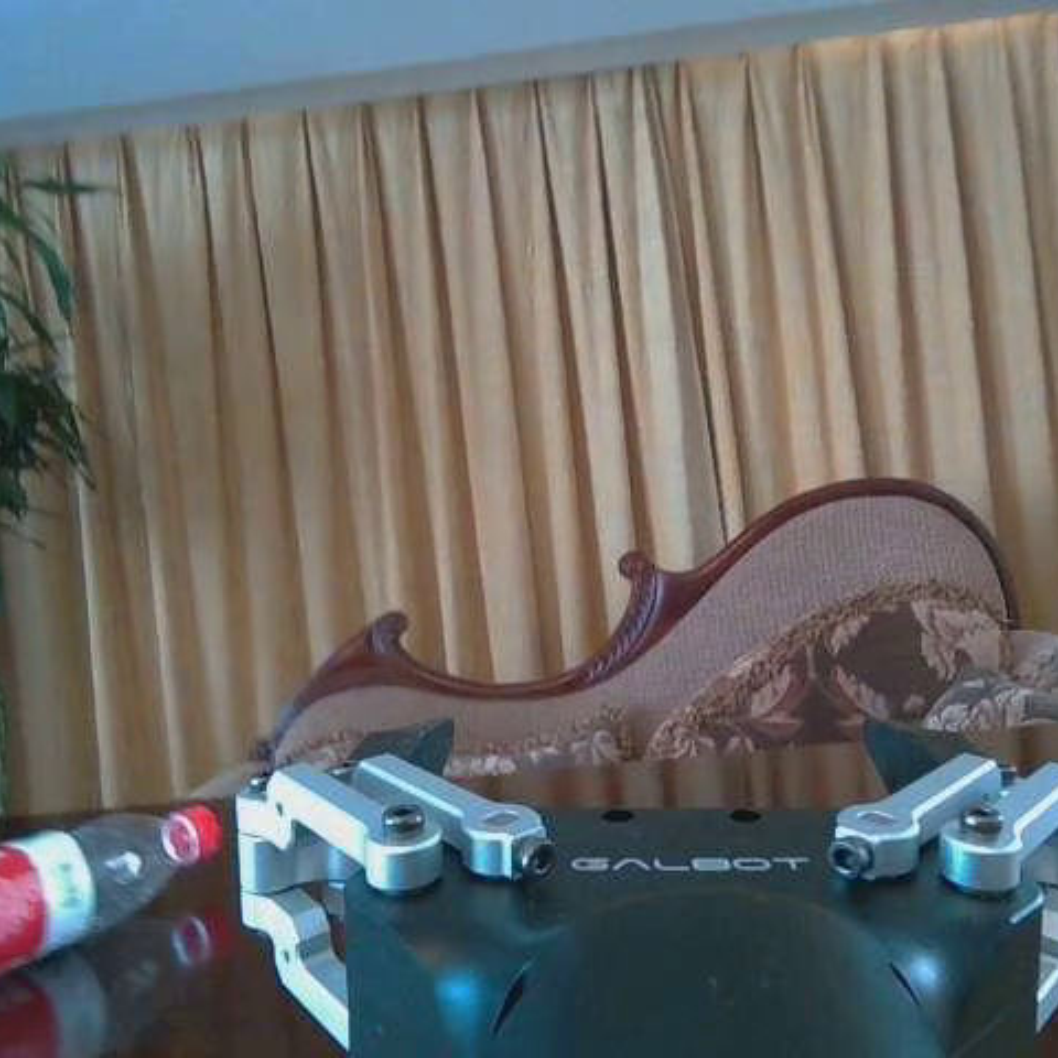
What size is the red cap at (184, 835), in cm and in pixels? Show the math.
Physical size ≈ 3.3 cm
Endpoints: (164, 835), (221, 835)
Apparent size = 221 - 164 = 57 px
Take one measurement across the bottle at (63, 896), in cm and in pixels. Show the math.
Physical size ≈ 6.0 cm
Endpoints: (36, 835), (82, 938)
Apparent size = sqrt((82 - 36)^2 + (938 - 835)^2) = 113 px
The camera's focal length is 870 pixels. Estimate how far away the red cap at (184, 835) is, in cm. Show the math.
Depth = focal length * physical size / apparent size = 870 * 3.3 / 57 = 50.4 cm
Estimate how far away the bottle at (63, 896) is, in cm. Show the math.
Depth = focal length * physical size / apparent size = 870 * 6.0 / 113 = 46.2 cm
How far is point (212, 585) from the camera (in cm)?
250.8
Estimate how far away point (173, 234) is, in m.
2.52
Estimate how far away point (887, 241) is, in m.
2.44
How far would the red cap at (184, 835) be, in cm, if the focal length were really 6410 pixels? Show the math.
Depth = focal length * physical size / apparent size = 6410 * 3.3 / 57 = 371.1 cm
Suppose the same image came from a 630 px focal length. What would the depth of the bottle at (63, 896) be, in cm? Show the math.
Depth = focal length * physical size / apparent size = 630 * 6.0 / 113 = 33.5 cm
